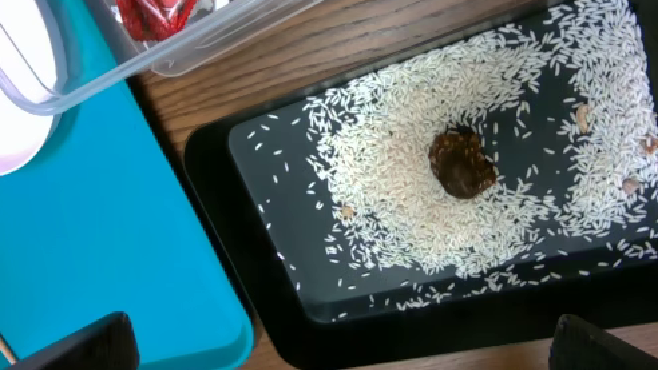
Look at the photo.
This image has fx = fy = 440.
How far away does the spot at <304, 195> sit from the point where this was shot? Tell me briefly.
30.0 cm, roughly.
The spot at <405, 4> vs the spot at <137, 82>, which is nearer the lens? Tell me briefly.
That would be the spot at <405, 4>.
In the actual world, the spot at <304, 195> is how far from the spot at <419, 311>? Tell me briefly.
About 11.9 cm apart.
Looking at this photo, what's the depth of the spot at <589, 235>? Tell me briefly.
26.5 cm from the camera.
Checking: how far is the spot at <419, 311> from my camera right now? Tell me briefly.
It's roughly 31.4 cm from the lens.
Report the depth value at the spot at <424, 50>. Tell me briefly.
I'd say 24.6 cm.
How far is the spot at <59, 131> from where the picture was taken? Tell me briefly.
The depth is 32.9 cm.
